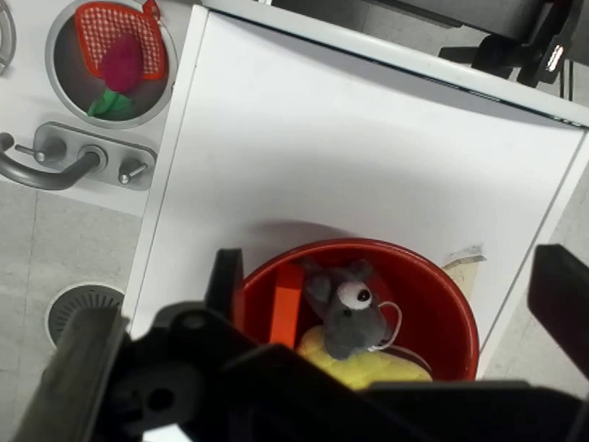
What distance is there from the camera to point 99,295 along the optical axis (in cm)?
123.4

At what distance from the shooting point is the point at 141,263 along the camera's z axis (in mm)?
345

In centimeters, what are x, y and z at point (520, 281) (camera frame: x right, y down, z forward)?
(15.2, 4.1, 35.8)

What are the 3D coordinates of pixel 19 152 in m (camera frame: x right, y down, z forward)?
(-0.355, -0.088, 0.682)

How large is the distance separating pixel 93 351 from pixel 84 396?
0.042 feet

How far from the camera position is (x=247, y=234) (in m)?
0.342

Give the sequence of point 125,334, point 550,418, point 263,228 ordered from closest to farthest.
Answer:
point 550,418, point 125,334, point 263,228

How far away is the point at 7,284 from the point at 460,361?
1.191 meters

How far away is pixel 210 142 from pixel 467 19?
24.3cm

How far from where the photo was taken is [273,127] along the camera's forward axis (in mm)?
320

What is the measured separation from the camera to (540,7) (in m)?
0.418

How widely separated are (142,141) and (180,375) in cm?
63.2

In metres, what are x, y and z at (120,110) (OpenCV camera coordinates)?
(-0.226, -0.144, 0.687)

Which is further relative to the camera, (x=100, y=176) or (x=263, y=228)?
(x=100, y=176)

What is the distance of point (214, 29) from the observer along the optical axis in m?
0.298

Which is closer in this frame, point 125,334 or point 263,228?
point 125,334

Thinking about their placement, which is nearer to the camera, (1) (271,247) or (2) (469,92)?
(2) (469,92)

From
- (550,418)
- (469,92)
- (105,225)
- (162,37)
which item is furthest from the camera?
(105,225)

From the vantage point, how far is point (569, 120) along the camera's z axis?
0.293m

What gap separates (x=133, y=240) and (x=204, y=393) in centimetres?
115.0

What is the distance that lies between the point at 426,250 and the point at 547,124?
0.107 metres

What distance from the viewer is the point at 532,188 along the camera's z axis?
0.338m

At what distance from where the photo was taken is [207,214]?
33.6cm
